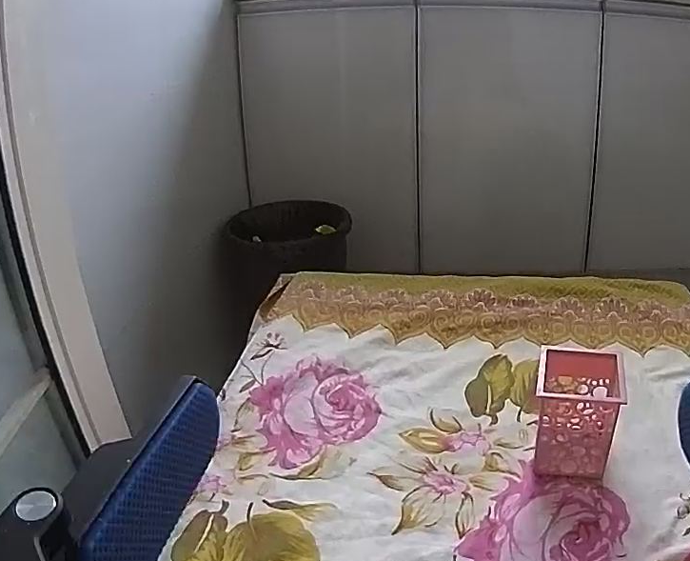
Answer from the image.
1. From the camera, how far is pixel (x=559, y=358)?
20.5 inches.
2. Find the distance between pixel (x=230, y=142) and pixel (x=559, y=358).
36.7 inches.
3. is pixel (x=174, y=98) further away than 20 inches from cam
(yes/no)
Yes.
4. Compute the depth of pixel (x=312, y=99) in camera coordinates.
49.4 inches.
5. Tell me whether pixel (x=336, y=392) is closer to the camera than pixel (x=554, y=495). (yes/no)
No.
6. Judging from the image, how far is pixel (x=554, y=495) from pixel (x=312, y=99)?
39.6 inches.
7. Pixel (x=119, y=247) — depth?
31.6 inches.
